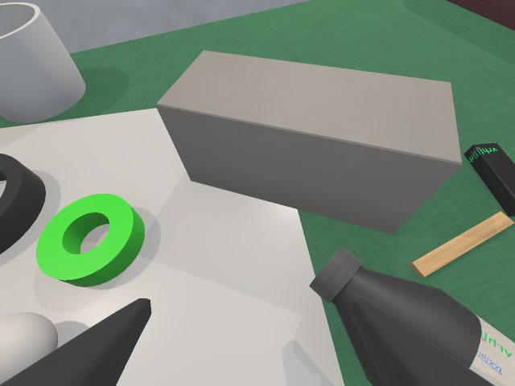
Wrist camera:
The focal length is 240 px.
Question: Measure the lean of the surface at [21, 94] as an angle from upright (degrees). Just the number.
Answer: 4

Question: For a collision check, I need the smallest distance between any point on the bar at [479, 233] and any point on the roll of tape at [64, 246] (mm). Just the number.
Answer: 192

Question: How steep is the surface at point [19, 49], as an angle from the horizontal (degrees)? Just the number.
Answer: 90

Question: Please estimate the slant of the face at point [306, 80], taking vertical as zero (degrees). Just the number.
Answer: 90

